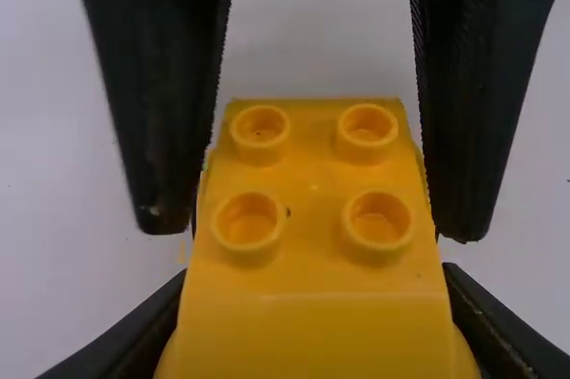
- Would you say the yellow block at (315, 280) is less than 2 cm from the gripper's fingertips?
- No
